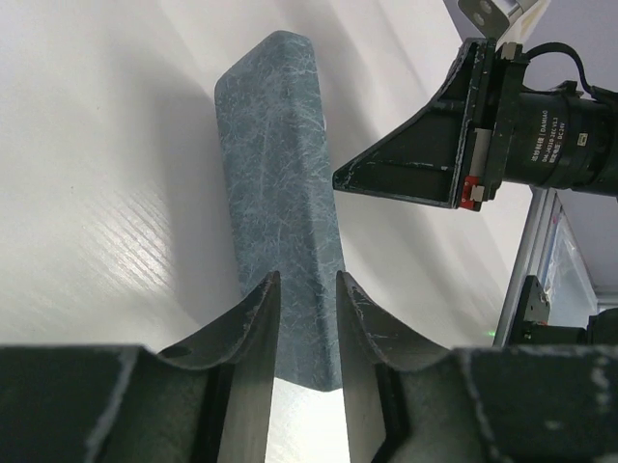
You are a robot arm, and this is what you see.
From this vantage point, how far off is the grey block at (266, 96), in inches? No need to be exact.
7in
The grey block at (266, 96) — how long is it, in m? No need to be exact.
0.15m
